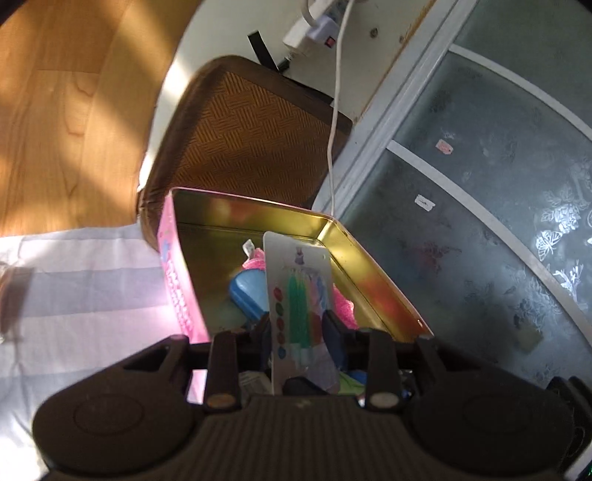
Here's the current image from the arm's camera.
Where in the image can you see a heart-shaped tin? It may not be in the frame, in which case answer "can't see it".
can't see it
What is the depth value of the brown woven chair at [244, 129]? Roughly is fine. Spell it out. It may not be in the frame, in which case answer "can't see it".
Thirty-seven centimetres.
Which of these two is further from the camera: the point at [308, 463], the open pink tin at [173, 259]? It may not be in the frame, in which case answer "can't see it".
The open pink tin at [173, 259].
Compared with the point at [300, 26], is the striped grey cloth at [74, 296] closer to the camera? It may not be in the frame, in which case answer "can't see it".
Yes.
